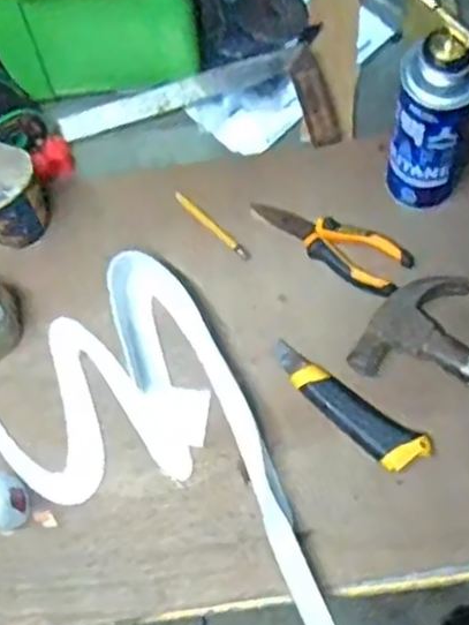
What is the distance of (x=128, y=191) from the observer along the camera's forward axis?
31.23 inches

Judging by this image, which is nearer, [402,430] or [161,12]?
[402,430]

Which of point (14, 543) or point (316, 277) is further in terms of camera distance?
point (316, 277)

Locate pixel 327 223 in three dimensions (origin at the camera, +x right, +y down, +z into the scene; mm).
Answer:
(88, -81, 756)

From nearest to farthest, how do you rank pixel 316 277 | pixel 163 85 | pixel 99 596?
pixel 99 596, pixel 316 277, pixel 163 85

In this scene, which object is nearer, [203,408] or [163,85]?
[203,408]

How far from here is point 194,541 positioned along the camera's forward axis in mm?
670

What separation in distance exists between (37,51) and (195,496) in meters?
0.44

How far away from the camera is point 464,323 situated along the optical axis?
717mm

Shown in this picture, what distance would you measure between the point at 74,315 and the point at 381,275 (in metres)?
0.29

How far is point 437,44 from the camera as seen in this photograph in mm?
612

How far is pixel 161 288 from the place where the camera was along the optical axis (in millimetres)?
728

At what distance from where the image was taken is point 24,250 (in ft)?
2.57

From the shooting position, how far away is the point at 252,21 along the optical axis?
0.88 m

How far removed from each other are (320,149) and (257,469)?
0.33 meters

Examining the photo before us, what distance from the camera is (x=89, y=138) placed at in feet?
2.80

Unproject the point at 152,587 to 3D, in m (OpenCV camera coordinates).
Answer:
(-0.068, 0.232, 0.666)

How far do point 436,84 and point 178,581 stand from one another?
0.45m

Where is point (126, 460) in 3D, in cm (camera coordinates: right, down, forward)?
(-9.3, 13.1, 70.4)

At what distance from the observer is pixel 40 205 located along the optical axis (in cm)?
75.4

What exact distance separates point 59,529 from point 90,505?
1.26 inches

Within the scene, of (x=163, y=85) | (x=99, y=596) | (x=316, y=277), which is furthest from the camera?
(x=163, y=85)

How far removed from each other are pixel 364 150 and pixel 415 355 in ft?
0.75
